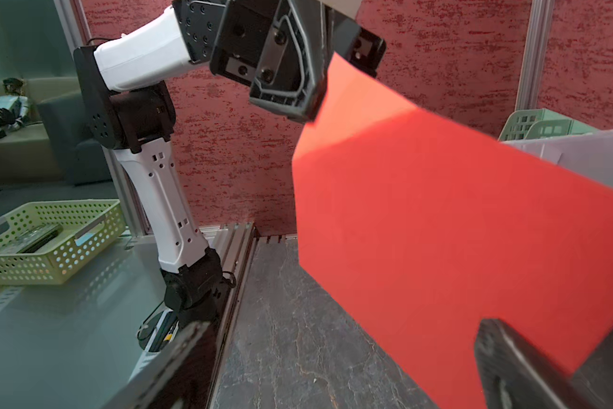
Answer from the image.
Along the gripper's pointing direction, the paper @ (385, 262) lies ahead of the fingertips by 30 mm.
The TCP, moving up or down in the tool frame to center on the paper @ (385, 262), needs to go 1 mm up.
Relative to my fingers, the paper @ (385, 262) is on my right.
